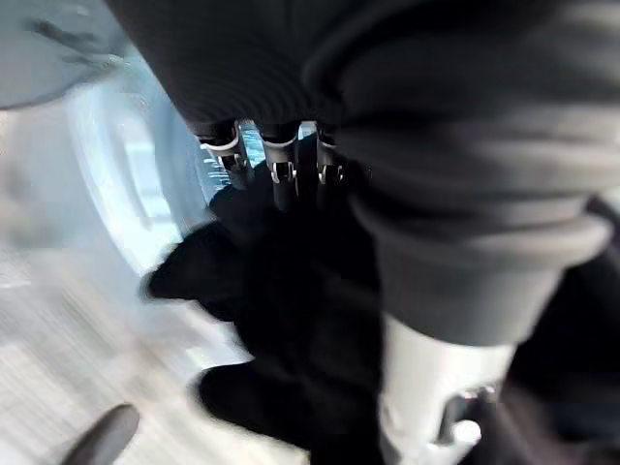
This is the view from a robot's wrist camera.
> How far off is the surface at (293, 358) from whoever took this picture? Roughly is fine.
The surface at (293, 358) sits about 6 in away.
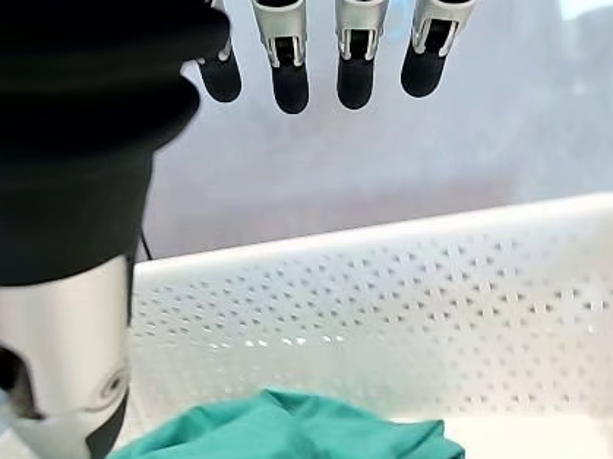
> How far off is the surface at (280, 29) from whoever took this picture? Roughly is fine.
The surface at (280, 29) sits about 6 in away.
